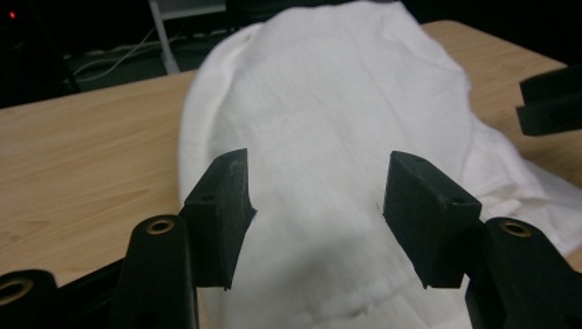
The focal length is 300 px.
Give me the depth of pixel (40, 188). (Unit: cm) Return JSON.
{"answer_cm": 25.5}
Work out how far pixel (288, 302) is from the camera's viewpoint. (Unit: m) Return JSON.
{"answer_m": 0.175}
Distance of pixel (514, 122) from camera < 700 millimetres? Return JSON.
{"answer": true}
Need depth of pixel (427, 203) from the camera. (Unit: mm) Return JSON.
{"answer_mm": 79}
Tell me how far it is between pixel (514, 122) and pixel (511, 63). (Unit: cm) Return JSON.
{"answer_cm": 15.9}
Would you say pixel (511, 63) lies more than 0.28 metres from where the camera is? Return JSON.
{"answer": true}
